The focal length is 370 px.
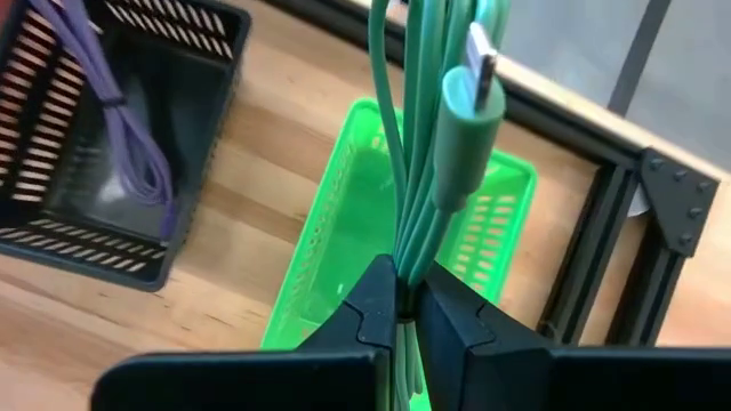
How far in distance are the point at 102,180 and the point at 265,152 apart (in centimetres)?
10.3

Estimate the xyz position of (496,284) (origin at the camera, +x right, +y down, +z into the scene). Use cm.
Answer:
(7.0, 4.5, 21.0)

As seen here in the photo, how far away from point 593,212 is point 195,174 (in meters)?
0.26

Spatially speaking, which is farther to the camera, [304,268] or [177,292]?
[177,292]

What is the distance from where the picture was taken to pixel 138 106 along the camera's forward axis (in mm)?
238

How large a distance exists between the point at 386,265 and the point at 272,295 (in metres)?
0.17

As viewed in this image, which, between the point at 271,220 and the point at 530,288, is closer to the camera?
the point at 271,220

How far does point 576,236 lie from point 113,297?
317 millimetres

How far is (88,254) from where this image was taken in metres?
0.20

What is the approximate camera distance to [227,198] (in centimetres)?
24.5

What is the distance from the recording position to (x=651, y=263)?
0.26 metres

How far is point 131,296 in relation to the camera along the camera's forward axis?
0.774ft

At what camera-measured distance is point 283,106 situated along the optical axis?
0.824 feet

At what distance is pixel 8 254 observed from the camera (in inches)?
7.16

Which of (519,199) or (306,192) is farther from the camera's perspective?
(306,192)

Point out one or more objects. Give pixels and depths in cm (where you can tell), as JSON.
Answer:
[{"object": "bundled green USB cable", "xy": [440, 148]}, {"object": "green basket", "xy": [342, 263], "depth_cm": 25.1}]

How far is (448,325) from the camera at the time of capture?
0.219ft

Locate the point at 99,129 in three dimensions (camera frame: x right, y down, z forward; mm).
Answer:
(-174, -48, 233)
